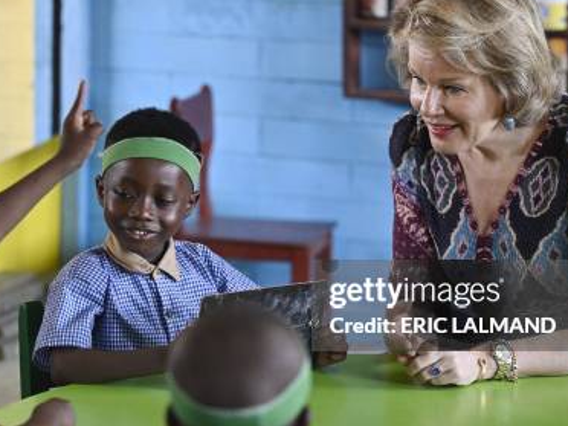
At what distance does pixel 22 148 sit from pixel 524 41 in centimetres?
318

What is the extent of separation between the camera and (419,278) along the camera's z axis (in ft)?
9.28

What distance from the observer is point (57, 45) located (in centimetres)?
548

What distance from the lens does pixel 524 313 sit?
8.97ft

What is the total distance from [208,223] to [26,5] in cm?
102

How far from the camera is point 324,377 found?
2.57 meters

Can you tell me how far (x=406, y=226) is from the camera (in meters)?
2.84

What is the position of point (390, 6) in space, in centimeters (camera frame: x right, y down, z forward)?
(36, -71, 526)

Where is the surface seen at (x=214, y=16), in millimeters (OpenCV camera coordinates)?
(-249, -706, 5462)

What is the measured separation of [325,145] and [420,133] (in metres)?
2.60

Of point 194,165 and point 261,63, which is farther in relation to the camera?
point 261,63

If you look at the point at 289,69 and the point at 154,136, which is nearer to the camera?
the point at 154,136

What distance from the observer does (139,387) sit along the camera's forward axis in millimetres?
2472

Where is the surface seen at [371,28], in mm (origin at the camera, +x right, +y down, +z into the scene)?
(305, -642, 5315)

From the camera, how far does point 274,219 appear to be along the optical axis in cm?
558

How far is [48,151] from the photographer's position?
215 inches

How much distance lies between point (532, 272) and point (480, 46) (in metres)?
0.42

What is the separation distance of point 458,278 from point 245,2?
278 centimetres

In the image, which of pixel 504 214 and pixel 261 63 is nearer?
pixel 504 214

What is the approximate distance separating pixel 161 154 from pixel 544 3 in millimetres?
2750

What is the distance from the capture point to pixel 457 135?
2711 mm
